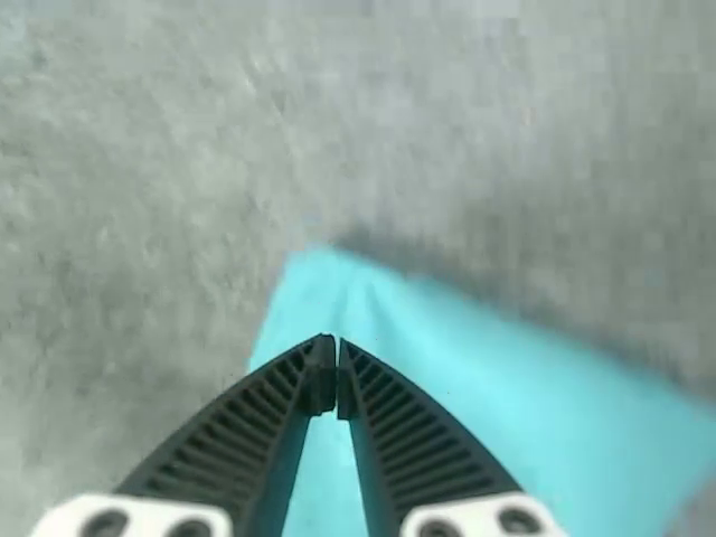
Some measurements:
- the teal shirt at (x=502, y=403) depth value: 7.7 inches
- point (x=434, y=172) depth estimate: 7.7 inches
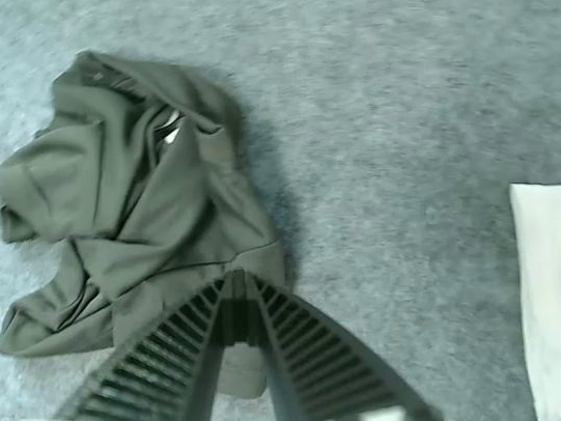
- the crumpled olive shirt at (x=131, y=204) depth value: 11.4 inches
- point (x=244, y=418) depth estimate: 11.8 inches
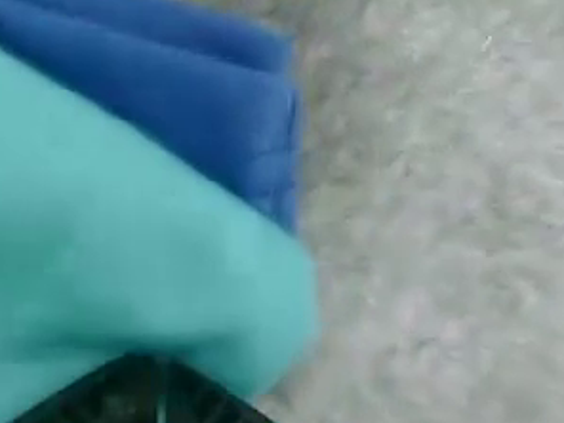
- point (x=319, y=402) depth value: 7.4 inches
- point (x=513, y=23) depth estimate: 7.8 inches
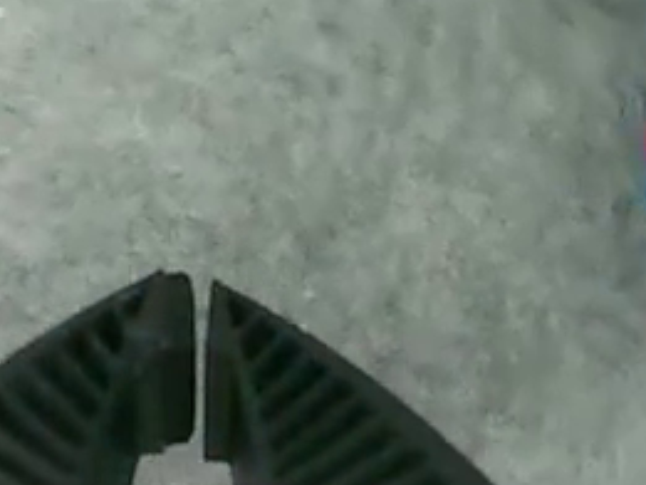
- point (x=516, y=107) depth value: 9.1 inches
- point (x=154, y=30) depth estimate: 8.6 inches
